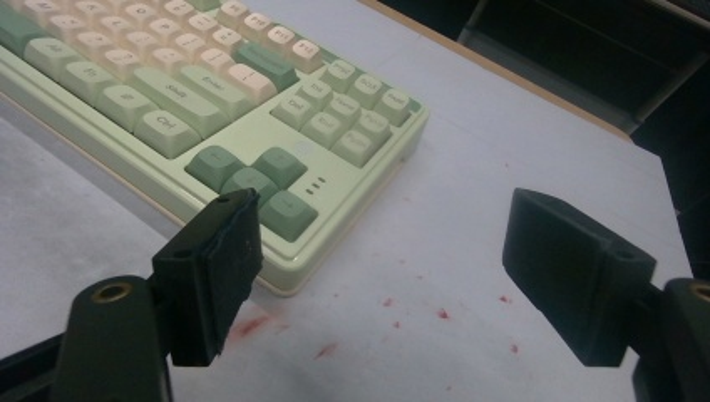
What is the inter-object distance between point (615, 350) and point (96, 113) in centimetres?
20.0

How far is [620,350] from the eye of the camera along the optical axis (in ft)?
0.23

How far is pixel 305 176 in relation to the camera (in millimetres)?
169

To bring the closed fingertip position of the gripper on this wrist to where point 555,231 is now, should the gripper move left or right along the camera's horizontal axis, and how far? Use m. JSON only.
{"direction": "right", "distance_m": 0.036}

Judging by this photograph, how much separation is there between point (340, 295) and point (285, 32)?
0.542 feet

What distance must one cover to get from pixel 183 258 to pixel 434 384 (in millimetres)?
122

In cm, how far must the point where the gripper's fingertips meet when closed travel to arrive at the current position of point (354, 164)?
7.5

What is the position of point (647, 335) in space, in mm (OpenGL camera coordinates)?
(53, -24, -64)

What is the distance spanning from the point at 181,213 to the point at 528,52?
1660 mm

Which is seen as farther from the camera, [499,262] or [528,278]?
[499,262]

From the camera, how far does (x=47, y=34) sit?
176 millimetres

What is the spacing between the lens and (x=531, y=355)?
0.17 m

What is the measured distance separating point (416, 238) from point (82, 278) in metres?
0.15

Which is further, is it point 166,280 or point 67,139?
point 67,139

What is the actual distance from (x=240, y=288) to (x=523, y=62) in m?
1.71

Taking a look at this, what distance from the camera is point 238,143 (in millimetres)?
171

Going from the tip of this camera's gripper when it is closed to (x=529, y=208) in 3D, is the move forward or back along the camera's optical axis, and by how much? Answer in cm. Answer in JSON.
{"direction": "back", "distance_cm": 2.4}

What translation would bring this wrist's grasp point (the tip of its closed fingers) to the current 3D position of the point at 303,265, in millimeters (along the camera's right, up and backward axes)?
(-27, -22, -32)

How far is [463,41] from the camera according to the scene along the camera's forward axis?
61.64 inches

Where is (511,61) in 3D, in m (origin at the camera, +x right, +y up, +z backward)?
(0.680, 0.594, -1.517)

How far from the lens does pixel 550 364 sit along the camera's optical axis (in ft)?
0.55

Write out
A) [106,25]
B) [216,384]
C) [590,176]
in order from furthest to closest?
[590,176] > [106,25] > [216,384]

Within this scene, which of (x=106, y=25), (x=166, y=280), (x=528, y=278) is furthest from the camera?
(x=106, y=25)

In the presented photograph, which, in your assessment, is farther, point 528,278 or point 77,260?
point 77,260

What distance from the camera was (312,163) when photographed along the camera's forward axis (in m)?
0.17

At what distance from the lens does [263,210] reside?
14.7 cm

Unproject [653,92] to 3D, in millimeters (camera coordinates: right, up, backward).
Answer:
(1136, 407, -1340)
